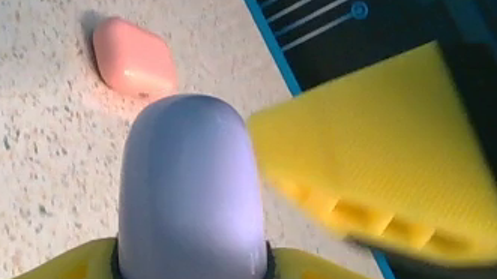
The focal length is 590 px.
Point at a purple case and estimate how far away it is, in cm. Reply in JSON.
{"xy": [188, 188], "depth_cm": 7.5}
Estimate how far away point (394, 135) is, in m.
0.14
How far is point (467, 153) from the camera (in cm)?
13.8
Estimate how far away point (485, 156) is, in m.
0.14
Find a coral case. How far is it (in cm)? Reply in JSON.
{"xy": [134, 57], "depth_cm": 32.6}
